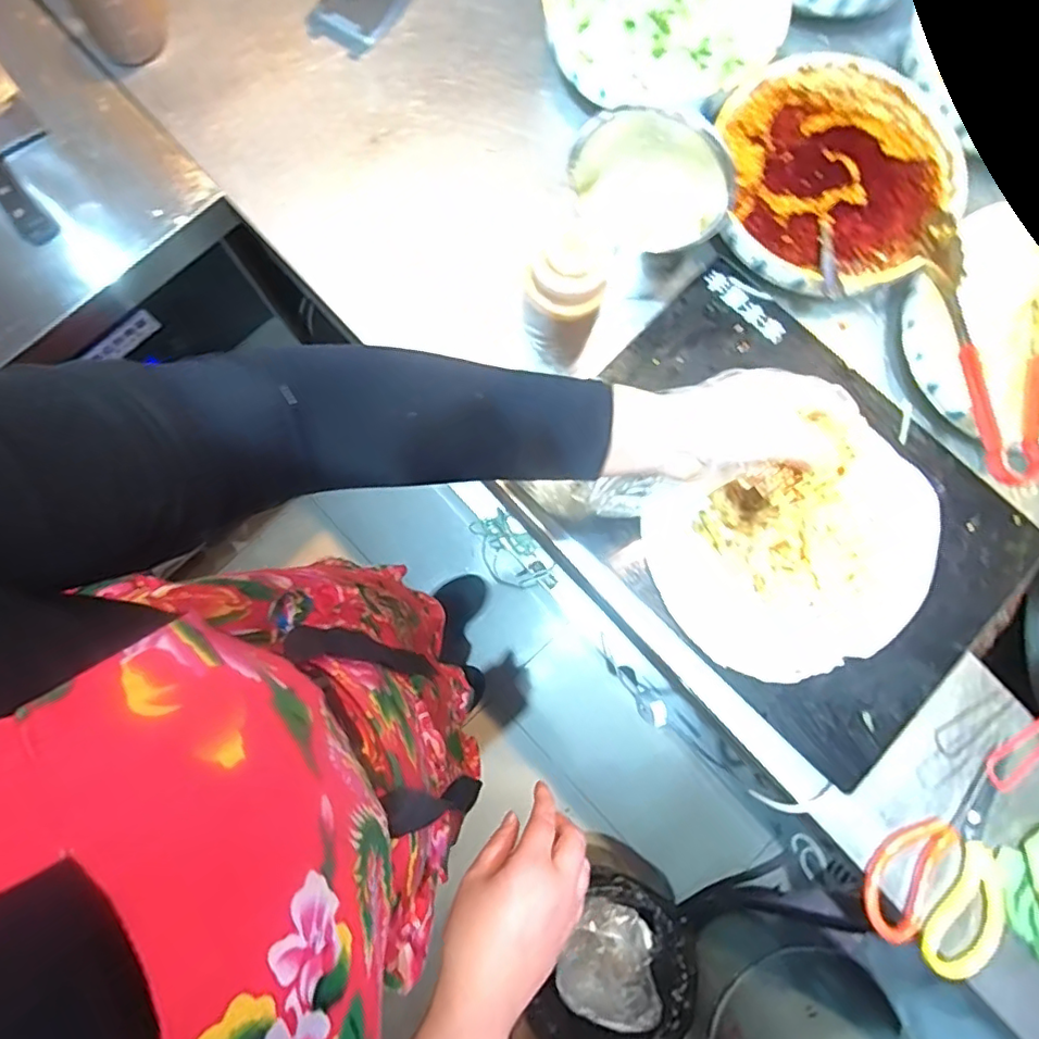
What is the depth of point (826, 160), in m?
0.538
